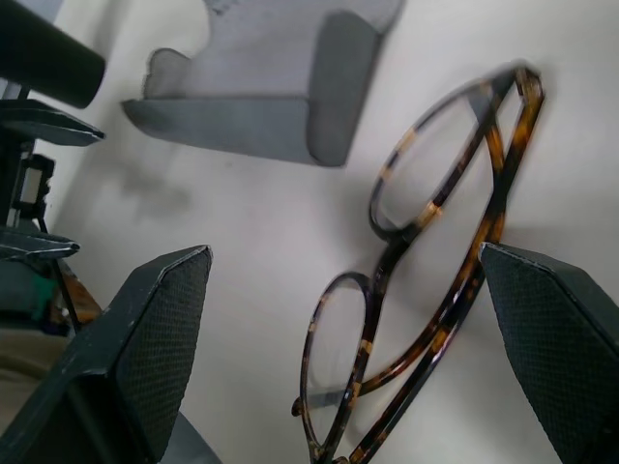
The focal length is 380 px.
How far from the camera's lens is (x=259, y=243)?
0.17 metres

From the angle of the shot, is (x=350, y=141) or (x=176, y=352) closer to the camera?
(x=176, y=352)

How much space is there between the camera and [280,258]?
16.4 cm

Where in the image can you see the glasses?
(435, 243)

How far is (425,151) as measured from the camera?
0.426ft

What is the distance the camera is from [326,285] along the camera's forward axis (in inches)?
5.78

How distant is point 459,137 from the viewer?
122mm

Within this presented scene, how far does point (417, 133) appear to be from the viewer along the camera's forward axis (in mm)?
133

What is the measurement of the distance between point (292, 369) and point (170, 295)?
87 mm

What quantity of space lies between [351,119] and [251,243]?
0.233 ft

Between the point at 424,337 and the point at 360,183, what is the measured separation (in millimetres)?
61

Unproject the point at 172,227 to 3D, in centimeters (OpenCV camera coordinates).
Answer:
(-7.9, -0.3, 22.9)

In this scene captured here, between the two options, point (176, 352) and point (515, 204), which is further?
point (515, 204)

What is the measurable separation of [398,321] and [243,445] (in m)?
0.08

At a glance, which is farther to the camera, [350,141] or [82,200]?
[82,200]

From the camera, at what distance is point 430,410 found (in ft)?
0.36

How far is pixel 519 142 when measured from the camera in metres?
0.11

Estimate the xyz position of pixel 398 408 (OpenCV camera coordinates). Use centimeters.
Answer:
(2.9, 5.4, 11.5)
